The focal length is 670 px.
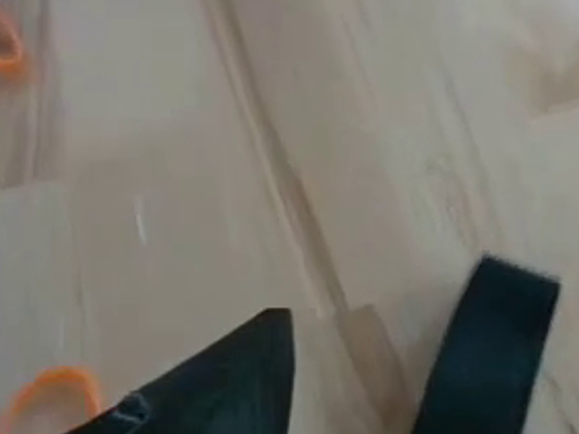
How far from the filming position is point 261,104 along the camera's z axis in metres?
0.209

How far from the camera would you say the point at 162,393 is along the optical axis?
3.03 inches

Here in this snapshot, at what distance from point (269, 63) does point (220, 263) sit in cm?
7.4

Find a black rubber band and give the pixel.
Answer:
[482,375]

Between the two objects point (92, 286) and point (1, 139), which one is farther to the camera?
point (1, 139)

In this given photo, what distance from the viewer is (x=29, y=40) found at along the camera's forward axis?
23.0 cm

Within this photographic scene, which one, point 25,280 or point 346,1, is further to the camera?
point 346,1

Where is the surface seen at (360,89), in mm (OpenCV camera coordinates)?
(23, -40, 210)

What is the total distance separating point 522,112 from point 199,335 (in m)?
0.117

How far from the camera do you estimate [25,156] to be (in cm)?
20.3

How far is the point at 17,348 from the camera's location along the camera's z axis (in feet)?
0.558

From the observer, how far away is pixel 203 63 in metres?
0.220

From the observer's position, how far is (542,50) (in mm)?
215

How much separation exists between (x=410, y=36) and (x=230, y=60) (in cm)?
5.9

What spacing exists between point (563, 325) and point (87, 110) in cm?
14.9

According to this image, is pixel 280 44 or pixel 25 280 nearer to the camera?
pixel 25 280

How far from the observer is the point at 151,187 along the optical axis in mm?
194

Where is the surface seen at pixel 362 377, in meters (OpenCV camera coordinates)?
(0.018, 0.038, 0.158)
